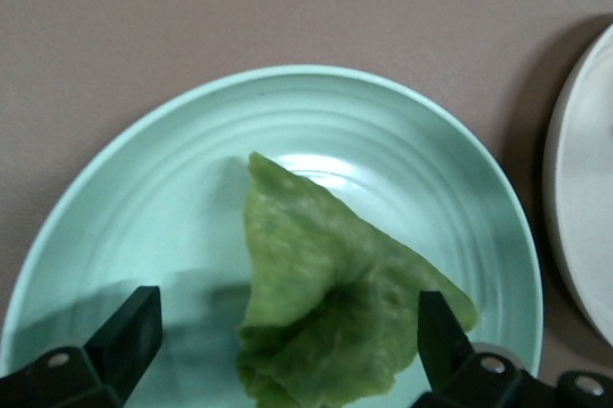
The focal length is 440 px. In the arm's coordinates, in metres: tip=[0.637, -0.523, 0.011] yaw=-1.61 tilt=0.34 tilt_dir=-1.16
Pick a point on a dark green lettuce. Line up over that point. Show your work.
Dark green lettuce: pixel (326, 322)
Where the gripper would land: (290, 310)
Gap right in the image ≈ 0.010 m
Gap up in the image ≈ -0.002 m
Image right, in the arm's axes = (cos(yaw), sin(yaw)) = (cos(-1.61), sin(-1.61)) = (-0.039, -0.999)
Image up, in the arm's axes = (-sin(yaw), cos(yaw)) = (0.999, -0.039)
Move = gap right × image right + gap up × image up = 0.010 × (-0.039, -0.999) + (-0.002) × (0.999, -0.039) = (-0.002, -0.010) m
Target = tip + move = (0.637, -0.523) + (-0.002, -0.010) = (0.635, -0.533) m
Distance to move = √((-0.002)² + (-0.010)²) = 0.010 m
Lined up before moving (within 0.02 m)? 0.010 < 0.02, so yes
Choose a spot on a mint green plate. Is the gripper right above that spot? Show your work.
Mint green plate: pixel (157, 197)
Where the gripper would land: (290, 310)
Gap right in the image ≈ -0.048 m
Gap up in the image ≈ 0.044 m
Image right, in the arm's axes = (cos(yaw), sin(yaw)) = (cos(-1.61), sin(-1.61)) = (-0.039, -0.999)
Image up, in the arm's axes = (-sin(yaw), cos(yaw)) = (0.999, -0.039)
Move = gap right × image right + gap up × image up = -0.048 × (-0.039, -0.999) + 0.044 × (0.999, -0.039) = (0.046, 0.046) m
Target = tip + move = (0.637, -0.523) + (0.046, 0.046) = (0.683, -0.477) m
Distance to move = √(0.046² + 0.046²) = 0.065 m
Lined up (within 0.02 m)? 0.065 ≥ 0.02, so no
